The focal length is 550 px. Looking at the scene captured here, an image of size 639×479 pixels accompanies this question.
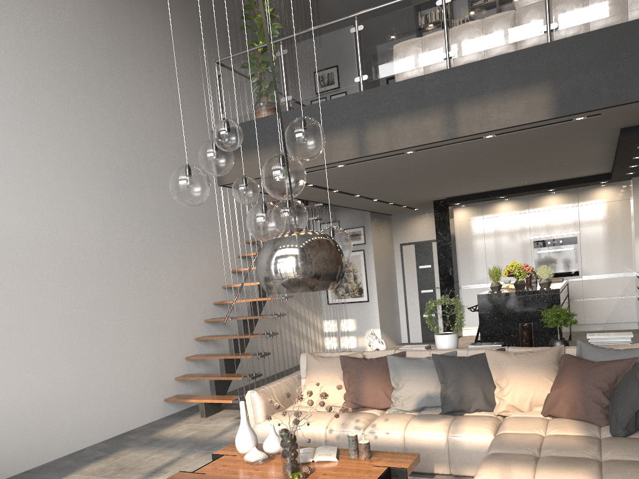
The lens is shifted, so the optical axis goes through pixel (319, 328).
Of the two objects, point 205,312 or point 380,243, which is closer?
point 205,312

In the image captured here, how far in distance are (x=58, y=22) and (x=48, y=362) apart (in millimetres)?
3540

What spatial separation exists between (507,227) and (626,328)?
2471 mm

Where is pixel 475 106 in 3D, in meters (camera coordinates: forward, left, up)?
(4.74, -1.36, 1.92)

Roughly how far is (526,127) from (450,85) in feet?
2.49

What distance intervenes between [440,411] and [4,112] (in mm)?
4801

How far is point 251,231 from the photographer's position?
10.6 ft

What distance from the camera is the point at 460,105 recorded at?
4.79 m

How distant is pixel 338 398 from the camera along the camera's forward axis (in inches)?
188

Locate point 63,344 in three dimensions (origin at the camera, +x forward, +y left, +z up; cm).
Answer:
(556, 260, -17)

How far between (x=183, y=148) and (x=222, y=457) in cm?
498

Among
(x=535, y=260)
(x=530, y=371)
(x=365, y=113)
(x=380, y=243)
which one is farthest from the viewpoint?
(x=380, y=243)

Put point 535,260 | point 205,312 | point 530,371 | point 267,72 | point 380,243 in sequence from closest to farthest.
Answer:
point 530,371, point 267,72, point 205,312, point 535,260, point 380,243

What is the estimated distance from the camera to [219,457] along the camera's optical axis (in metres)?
3.82

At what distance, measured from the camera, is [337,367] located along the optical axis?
4.89 meters

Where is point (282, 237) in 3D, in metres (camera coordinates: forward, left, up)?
(1.85, 0.12, 0.31)

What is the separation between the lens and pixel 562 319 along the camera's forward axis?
14.8 ft

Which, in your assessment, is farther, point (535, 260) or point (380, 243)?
point (380, 243)

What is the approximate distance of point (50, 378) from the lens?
5415mm

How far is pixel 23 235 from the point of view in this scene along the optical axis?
5.22 m

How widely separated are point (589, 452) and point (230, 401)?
13.5 feet

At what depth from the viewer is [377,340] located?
534 centimetres

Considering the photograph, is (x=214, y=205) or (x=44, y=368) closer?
(x=44, y=368)
